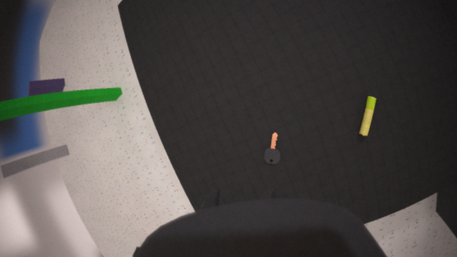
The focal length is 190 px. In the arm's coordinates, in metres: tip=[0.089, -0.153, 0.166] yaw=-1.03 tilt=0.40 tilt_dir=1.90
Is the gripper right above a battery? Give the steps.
Battery: at (367, 116)
Spot straight below the gripper: (277, 143)
Gap right in the image ≈ 0.103 m
Gap up in the image ≈ 0.045 m
Image right, in the arm's axes = (cos(yaw), sin(yaw)) = (cos(-1.03), sin(-1.03)) = (0.515, -0.857)
Image up, in the arm's axes = (-sin(yaw), cos(yaw)) = (0.857, 0.515)
Move = gap right × image right + gap up × image up = 0.103 × (0.515, -0.857) + 0.045 × (0.857, 0.515) = (0.092, -0.065) m
New position = tip + move = (0.089, -0.153) + (0.092, -0.065) = (0.181, -0.218) m
Length of the move = √(0.092² + (-0.065)²) = 0.113 m
Lined up (within 0.02 m)? 0.113 ≥ 0.02, so no
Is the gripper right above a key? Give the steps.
Key: at (272, 152)
Spot straight below the gripper: (277, 143)
Gap right in the image ≈ -0.005 m
Gap up in the image ≈ -0.011 m
Image right, in the arm's axes = (cos(yaw), sin(yaw)) = (cos(-1.03), sin(-1.03)) = (0.515, -0.857)
Image up, in the arm's axes = (-sin(yaw), cos(yaw)) = (0.857, 0.515)
Move = gap right × image right + gap up × image up = -0.005 × (0.515, -0.857) + (-0.011) × (0.857, 0.515) = (-0.012, -0.001) m
New position = tip + move = (0.089, -0.153) + (-0.012, -0.001) = (0.077, -0.154) m
Length of the move = √((-0.012)² + (-0.001)²) = 0.012 m
Lined up (within 0.02 m)? 0.012 < 0.02, so yes
